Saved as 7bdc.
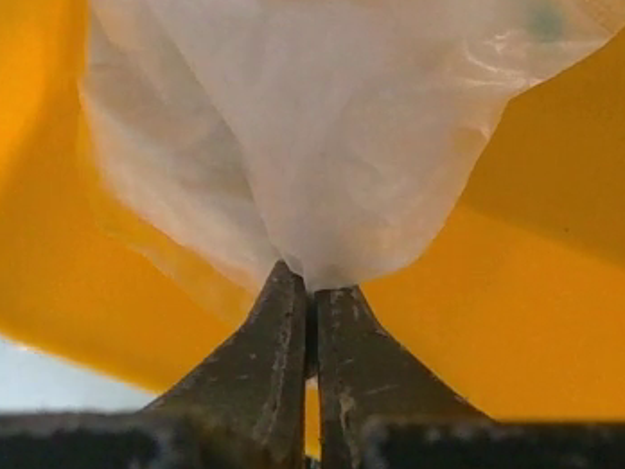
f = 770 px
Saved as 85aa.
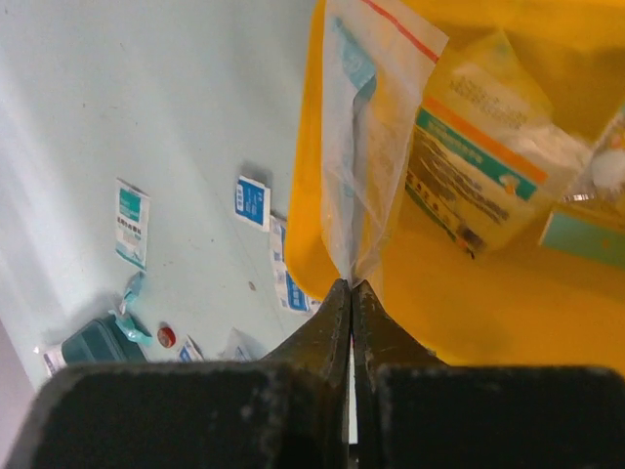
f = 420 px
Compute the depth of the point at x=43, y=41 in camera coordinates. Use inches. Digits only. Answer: 21.0
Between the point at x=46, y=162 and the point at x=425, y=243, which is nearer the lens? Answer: point at x=425, y=243
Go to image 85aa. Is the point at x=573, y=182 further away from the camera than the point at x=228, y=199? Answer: Nope
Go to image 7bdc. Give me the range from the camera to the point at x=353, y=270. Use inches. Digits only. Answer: 5.1
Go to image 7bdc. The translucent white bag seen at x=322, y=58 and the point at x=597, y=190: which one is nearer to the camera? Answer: translucent white bag seen at x=322, y=58
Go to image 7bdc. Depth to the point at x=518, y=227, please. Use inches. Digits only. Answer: 10.6
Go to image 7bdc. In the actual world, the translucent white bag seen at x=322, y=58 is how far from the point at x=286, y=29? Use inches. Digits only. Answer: 0.3
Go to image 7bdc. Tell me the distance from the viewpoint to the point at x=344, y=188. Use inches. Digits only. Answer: 5.1
